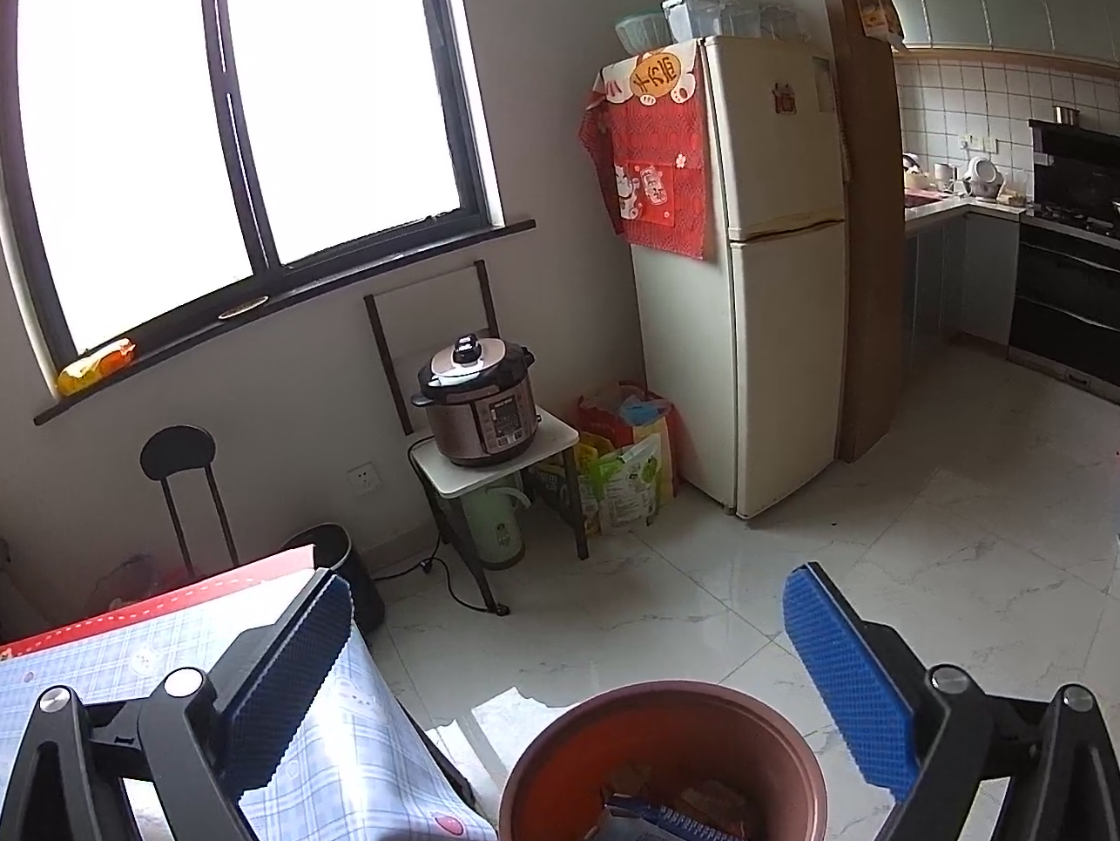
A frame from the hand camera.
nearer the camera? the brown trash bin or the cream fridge The brown trash bin
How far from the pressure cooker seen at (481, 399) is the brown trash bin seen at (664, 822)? Approx. 3.2 ft
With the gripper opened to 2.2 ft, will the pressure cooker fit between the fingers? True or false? True
